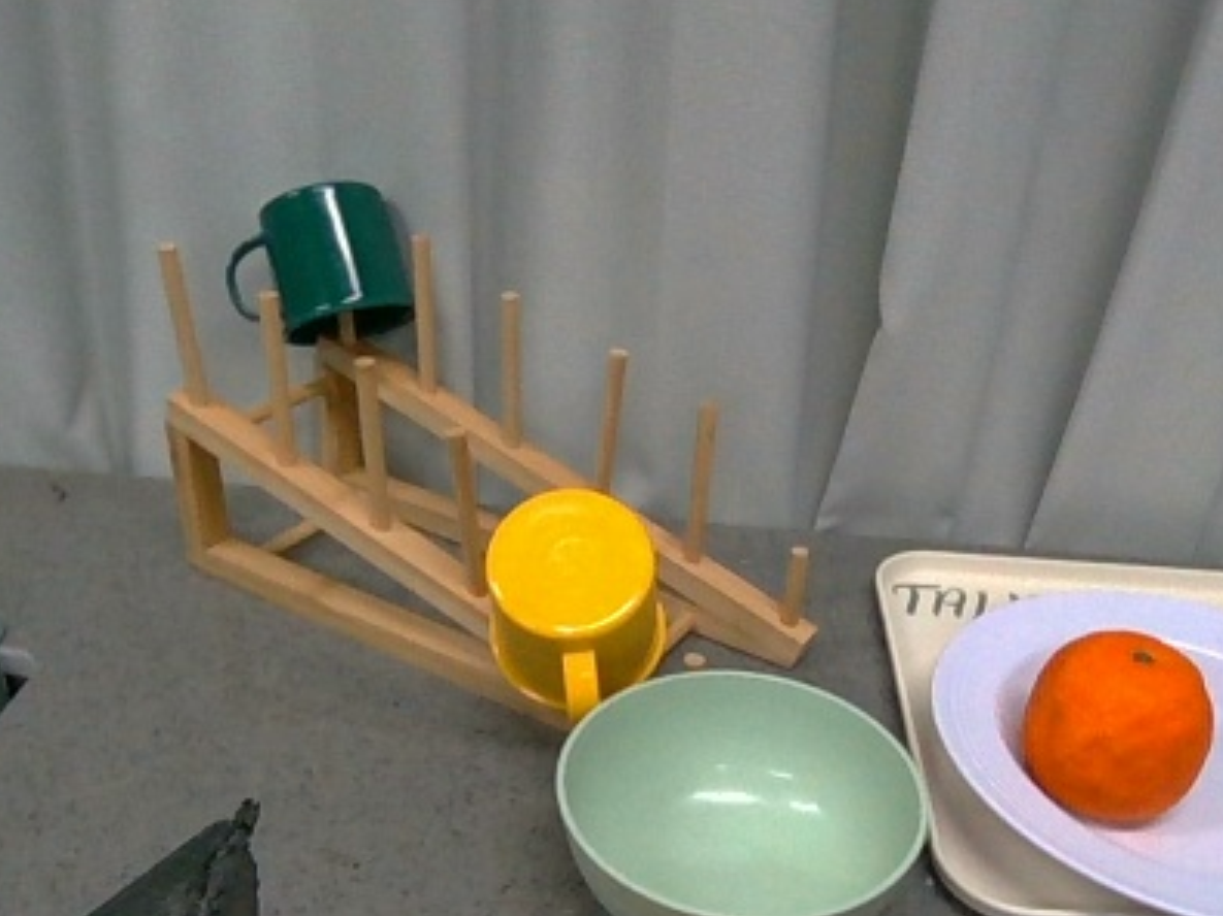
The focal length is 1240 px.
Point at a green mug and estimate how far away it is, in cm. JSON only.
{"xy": [326, 236], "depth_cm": 64.0}
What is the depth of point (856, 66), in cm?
61.1
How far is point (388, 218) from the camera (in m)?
0.658
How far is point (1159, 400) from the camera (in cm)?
67.5
